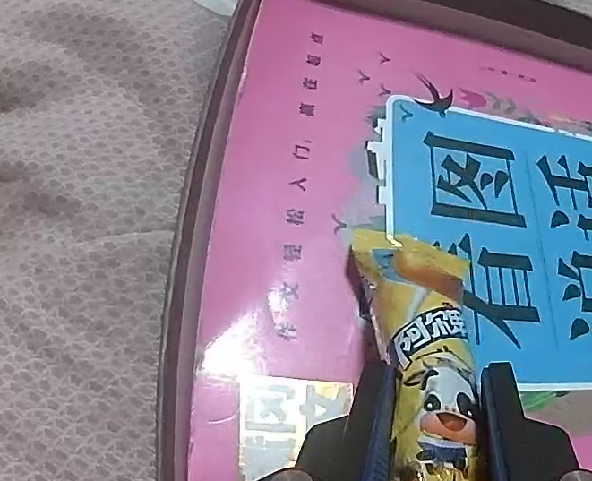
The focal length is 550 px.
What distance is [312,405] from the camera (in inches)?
5.86

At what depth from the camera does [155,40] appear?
0.18m

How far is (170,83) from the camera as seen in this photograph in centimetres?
18.3

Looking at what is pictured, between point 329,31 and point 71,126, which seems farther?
point 329,31

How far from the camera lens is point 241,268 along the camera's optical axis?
0.16 meters

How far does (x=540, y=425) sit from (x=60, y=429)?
118 millimetres

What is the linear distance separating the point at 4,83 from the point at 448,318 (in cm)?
16.4

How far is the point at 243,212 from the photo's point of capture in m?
0.17

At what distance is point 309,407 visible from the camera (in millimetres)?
148

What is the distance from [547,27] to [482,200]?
105 mm

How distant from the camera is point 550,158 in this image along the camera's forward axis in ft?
0.68

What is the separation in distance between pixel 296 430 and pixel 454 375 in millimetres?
56

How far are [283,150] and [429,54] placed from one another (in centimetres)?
8.6

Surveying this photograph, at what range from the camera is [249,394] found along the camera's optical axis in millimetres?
147

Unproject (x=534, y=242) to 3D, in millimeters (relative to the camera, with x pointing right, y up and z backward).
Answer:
(85, -1, -186)

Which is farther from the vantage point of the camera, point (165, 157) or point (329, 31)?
point (329, 31)

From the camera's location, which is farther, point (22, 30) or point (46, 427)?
point (22, 30)

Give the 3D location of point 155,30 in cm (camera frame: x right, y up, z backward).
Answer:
(-5.4, 7.4, -18.6)

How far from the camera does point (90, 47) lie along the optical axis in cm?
18.3

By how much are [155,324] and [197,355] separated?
15 millimetres

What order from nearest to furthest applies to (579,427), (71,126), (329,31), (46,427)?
(46,427)
(579,427)
(71,126)
(329,31)

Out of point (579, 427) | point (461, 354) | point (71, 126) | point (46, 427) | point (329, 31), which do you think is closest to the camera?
point (461, 354)

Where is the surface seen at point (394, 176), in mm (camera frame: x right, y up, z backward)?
(34, 23, -191)
